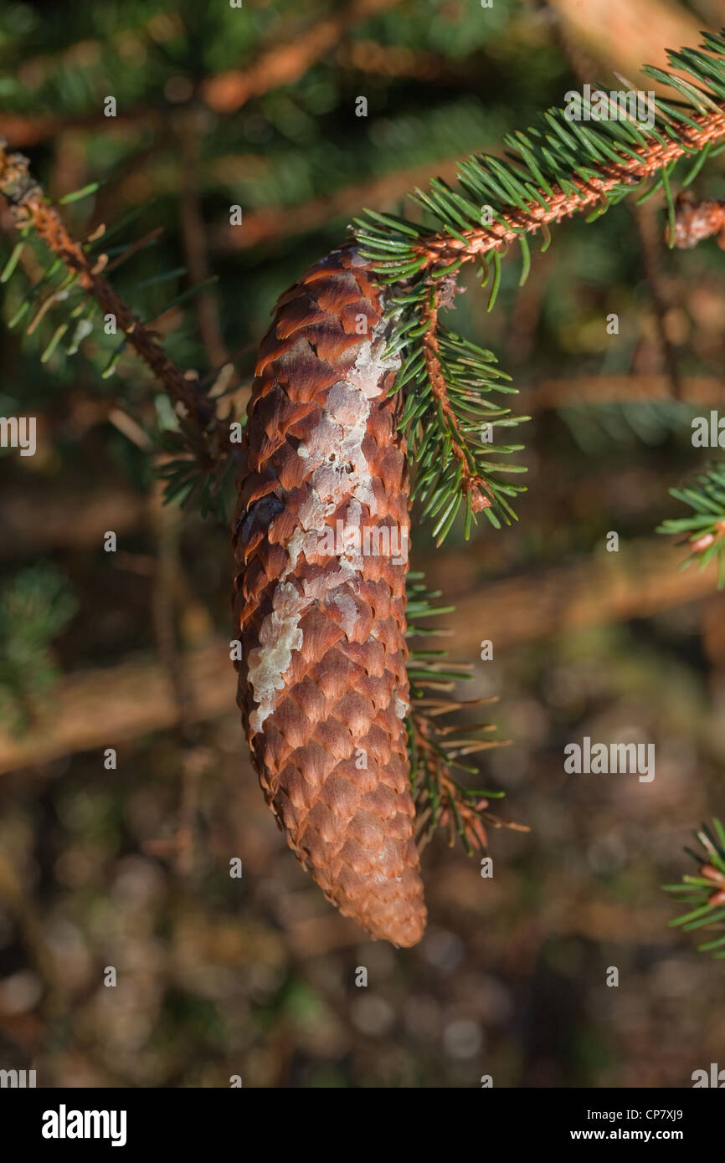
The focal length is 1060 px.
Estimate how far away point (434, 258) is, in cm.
20.2
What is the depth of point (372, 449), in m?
0.207
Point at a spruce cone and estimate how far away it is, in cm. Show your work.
Position in the image: (333, 596)
Opposite edges: (316, 265), (373, 934)
Size in the image = sqrt((373 - 316)^2 + (934 - 265)^2) = 671 px
Physical size: about 13.2 cm
Depth = focal length * physical size / size in the image = 1060 * 13.2 / 671 = 20.9 cm
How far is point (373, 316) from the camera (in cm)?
20.4
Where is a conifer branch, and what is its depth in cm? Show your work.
Position in the image: (450, 419)
Opposite edges: (432, 293), (479, 512)
Size in the image = sqrt((479 - 432)^2 + (512 - 293)^2) = 224 px
Physical size: about 4.3 cm
Depth = focal length * physical size / size in the image = 1060 * 4.3 / 224 = 20.3 cm
